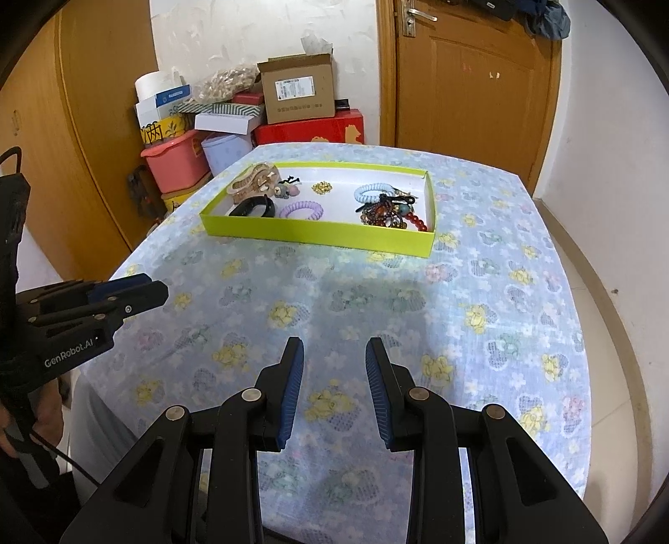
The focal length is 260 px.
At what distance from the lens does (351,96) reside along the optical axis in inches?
33.00

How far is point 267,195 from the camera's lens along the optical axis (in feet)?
1.14

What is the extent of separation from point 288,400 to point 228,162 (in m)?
0.91

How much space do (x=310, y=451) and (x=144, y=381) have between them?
0.16 m

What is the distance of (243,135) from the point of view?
2.436ft

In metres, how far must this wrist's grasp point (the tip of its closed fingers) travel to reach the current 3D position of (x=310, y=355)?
0.07

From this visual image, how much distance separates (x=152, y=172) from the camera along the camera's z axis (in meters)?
0.74

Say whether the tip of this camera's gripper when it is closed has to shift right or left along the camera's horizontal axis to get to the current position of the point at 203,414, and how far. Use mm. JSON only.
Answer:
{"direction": "left", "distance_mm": 45}

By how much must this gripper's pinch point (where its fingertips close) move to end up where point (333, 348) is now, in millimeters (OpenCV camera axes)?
(-1, 16, 64)

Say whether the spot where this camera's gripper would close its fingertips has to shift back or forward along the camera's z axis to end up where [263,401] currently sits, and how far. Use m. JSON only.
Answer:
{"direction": "back", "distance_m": 0.056}

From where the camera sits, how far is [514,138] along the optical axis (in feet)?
2.82

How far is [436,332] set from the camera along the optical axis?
19.5 centimetres

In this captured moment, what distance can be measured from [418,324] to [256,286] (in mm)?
153

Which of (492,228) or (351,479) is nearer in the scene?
(351,479)

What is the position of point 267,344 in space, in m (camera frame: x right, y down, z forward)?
(-0.053, 0.051, 0.199)

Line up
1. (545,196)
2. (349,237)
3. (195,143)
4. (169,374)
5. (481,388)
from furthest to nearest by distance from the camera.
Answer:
1. (545,196)
2. (195,143)
3. (349,237)
4. (169,374)
5. (481,388)

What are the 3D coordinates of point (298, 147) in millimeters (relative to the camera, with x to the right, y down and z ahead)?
(-76, -290, 502)

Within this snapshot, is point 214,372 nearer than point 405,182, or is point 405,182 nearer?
point 214,372

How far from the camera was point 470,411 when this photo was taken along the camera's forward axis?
0.07 meters

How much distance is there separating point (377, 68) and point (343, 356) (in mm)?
1052

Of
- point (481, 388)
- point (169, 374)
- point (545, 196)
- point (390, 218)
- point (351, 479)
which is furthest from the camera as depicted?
point (545, 196)

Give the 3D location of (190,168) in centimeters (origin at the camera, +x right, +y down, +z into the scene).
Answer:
(-52.9, -41.4, 77.9)

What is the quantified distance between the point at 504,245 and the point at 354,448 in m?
0.27

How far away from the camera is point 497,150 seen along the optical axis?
92.3 centimetres

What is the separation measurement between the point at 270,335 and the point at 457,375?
0.15 m

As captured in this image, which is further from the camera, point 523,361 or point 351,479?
point 523,361

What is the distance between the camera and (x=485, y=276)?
22.9cm
